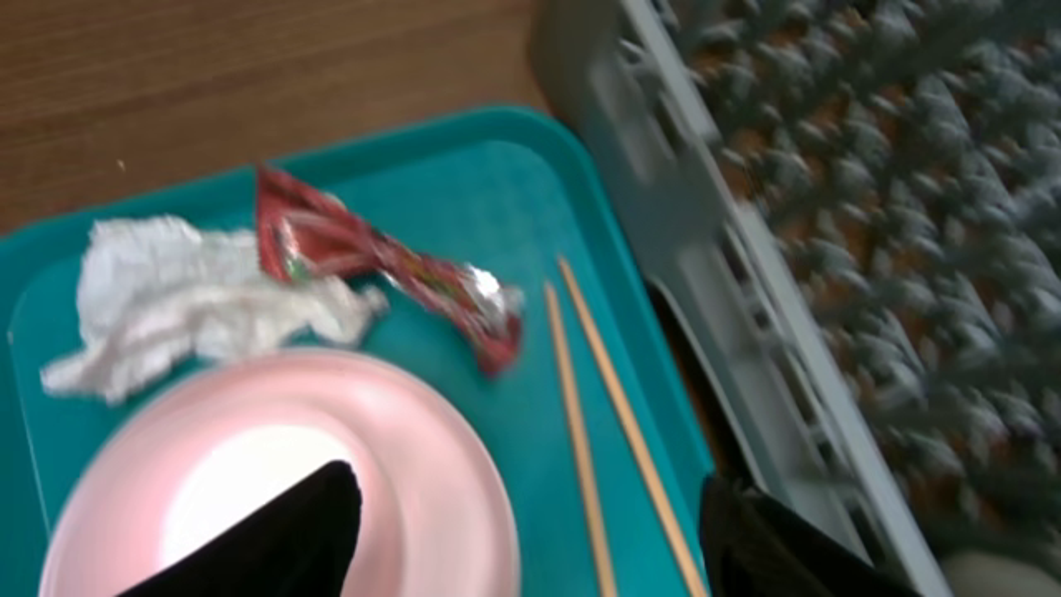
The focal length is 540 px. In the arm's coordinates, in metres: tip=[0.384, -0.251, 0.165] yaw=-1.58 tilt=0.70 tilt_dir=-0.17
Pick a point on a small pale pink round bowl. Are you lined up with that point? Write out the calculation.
Small pale pink round bowl: at (300, 408)
Going straight down, the gripper lands at: (485, 452)
Gap right in the picture: about -0.082 m
Gap up in the picture: about 0.018 m
Picture right, in the arm's axes = (cos(yaw), sin(yaw)) = (cos(-1.58), sin(-1.58)) = (-0.009, -1.000)
Picture up, in the arm's axes = (-sin(yaw), cos(yaw)) = (1.000, -0.009)
Move = gap right * picture right + gap up * picture up = -0.082 * (-0.009, -1.000) + 0.018 * (1.000, -0.009) = (0.019, 0.082) m
New position = tip + move = (0.384, -0.251) + (0.019, 0.082) = (0.403, -0.169) m
Distance to move = sqrt(0.019^2 + 0.082^2) = 0.084 m
Lined up (within 0.02 m)? 0.084 >= 0.02, so no
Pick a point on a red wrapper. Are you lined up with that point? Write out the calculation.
Red wrapper: at (319, 241)
Going straight down, the gripper lands at: (485, 452)
Gap right in the picture: about -0.078 m
Gap up in the picture: about 0.092 m
Picture right, in the arm's axes = (cos(yaw), sin(yaw)) = (cos(-1.58), sin(-1.58)) = (-0.009, -1.000)
Picture up, in the arm's axes = (-sin(yaw), cos(yaw)) = (1.000, -0.009)
Move = gap right * picture right + gap up * picture up = -0.078 * (-0.009, -1.000) + 0.092 * (1.000, -0.009) = (0.093, 0.077) m
New position = tip + move = (0.384, -0.251) + (0.093, 0.077) = (0.477, -0.174) m
Distance to move = sqrt(0.093^2 + 0.077^2) = 0.121 m
Lined up (within 0.02 m)? 0.121 >= 0.02, so no
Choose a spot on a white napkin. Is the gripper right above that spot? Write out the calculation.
White napkin: at (178, 297)
Going straight down, the gripper lands at: (485, 452)
Gap right in the picture: about -0.135 m
Gap up in the picture: about 0.064 m
Picture right, in the arm's axes = (cos(yaw), sin(yaw)) = (cos(-1.58), sin(-1.58)) = (-0.009, -1.000)
Picture up, in the arm's axes = (-sin(yaw), cos(yaw)) = (1.000, -0.009)
Move = gap right * picture right + gap up * picture up = -0.135 * (-0.009, -1.000) + 0.064 * (1.000, -0.009) = (0.065, 0.134) m
New position = tip + move = (0.384, -0.251) + (0.065, 0.134) = (0.449, -0.117) m
Distance to move = sqrt(0.065^2 + 0.134^2) = 0.149 m
Lined up (within 0.02 m)? 0.149 >= 0.02, so no
